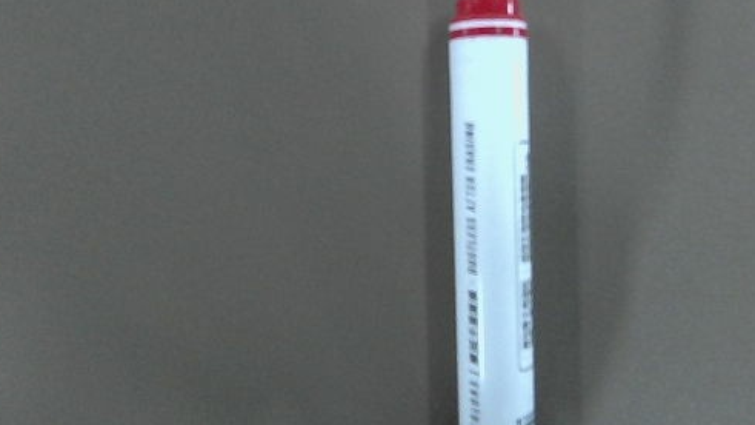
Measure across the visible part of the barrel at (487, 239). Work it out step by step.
Actual size ≈ 1.5 cm
Edge pixels: (454, 240), (531, 239)
Apparent size = √((531 − 454)² + (240 − 239)²) = 77 px
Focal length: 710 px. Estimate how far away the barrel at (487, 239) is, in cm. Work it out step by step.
Depth = focal length × actual size ÷ apparent size = 710 × 1.5 ÷ 77 = 13.8 cm
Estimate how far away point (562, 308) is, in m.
0.152
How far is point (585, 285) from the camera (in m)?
0.152
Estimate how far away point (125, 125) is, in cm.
15.4
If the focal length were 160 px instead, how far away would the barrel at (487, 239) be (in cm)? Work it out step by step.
Depth = focal length × actual size ÷ apparent size = 160 × 1.5 ÷ 77 = 3.1 cm
